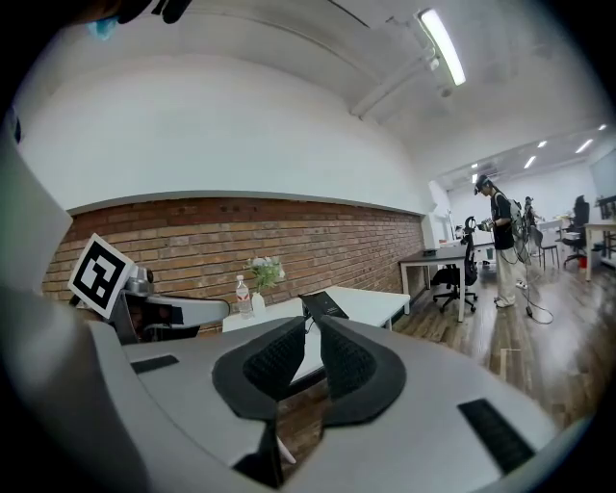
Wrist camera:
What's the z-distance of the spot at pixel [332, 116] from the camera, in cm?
127.2

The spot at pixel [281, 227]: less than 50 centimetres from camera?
nope

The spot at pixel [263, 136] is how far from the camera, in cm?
83.5

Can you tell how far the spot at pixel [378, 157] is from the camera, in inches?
63.9

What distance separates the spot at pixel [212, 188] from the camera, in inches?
25.6

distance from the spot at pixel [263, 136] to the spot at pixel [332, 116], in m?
0.974

